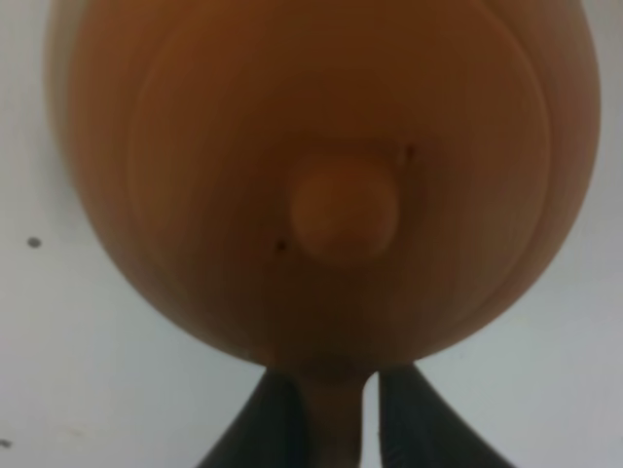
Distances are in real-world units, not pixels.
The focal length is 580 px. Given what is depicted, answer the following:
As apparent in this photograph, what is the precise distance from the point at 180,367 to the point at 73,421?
0.115 feet

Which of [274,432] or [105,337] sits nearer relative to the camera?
[274,432]

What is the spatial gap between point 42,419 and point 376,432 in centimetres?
9.5

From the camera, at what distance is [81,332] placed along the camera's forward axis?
0.157 m

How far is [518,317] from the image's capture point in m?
0.163

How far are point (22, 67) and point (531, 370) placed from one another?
0.502 ft

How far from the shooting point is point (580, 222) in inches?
6.04

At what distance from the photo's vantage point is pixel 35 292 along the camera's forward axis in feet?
0.498

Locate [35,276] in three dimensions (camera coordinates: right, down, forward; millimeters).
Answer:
(-69, 10, 150)

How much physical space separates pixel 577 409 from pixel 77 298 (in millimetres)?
145

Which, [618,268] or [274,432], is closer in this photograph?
[274,432]

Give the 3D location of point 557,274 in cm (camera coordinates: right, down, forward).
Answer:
(6.6, 1.0, 15.8)

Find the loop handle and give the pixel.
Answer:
[336, 433]

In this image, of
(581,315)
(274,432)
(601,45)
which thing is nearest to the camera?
(274,432)

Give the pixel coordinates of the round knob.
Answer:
[343, 209]

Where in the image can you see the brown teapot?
[331, 117]

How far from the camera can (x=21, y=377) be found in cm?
16.1

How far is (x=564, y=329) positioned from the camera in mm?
165

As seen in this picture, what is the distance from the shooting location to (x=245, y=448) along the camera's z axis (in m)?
0.084

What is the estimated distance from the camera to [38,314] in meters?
0.154
